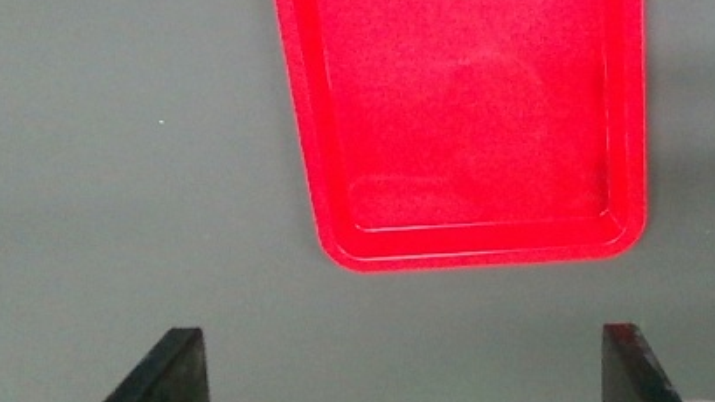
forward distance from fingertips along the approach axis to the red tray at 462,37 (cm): 36.6
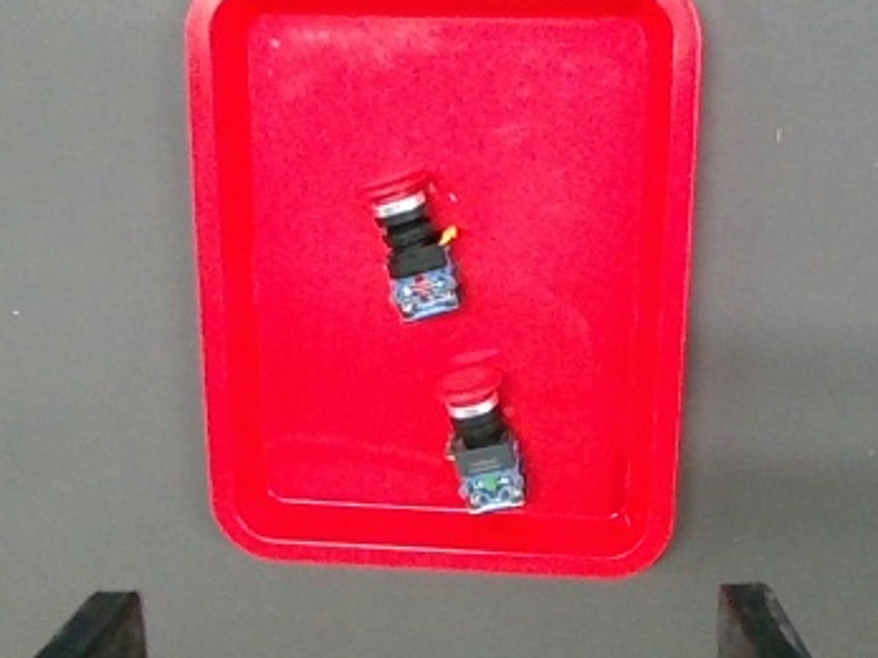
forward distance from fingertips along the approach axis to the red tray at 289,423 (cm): 41.1
